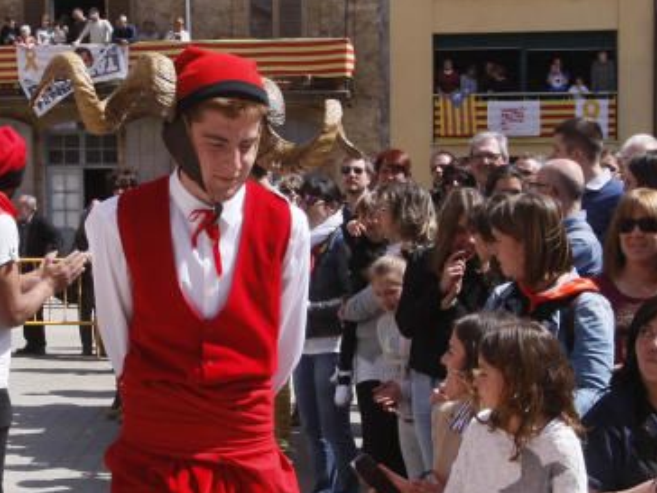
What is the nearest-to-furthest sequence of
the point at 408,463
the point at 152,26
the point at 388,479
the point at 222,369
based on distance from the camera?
the point at 222,369
the point at 388,479
the point at 408,463
the point at 152,26

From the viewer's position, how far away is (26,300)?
4.37m

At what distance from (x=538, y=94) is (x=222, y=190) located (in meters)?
25.0

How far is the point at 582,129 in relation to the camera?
6.81 m

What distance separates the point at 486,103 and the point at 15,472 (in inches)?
831

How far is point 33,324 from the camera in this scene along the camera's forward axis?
506 inches

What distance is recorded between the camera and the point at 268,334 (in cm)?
323

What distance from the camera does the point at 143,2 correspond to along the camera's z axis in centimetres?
2767

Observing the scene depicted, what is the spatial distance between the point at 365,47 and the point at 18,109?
7.67 metres

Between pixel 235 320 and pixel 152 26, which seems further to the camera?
pixel 152 26

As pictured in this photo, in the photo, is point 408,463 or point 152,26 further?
point 152,26

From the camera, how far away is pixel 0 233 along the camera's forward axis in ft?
14.3

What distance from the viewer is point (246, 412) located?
319cm

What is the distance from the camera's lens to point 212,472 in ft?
10.3

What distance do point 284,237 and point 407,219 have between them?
257cm

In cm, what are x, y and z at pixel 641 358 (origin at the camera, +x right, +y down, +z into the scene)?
(88, 32, 363)

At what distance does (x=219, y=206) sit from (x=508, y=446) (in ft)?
3.37

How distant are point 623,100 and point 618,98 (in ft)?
0.54

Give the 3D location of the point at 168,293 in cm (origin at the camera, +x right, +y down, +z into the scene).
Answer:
(-40, 12, 313)

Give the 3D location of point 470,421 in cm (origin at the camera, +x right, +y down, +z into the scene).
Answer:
(41, 51, 365)

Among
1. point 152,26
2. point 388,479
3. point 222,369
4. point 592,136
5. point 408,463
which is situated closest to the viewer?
point 222,369

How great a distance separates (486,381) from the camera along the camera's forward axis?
3.40m

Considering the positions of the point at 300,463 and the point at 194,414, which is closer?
the point at 194,414
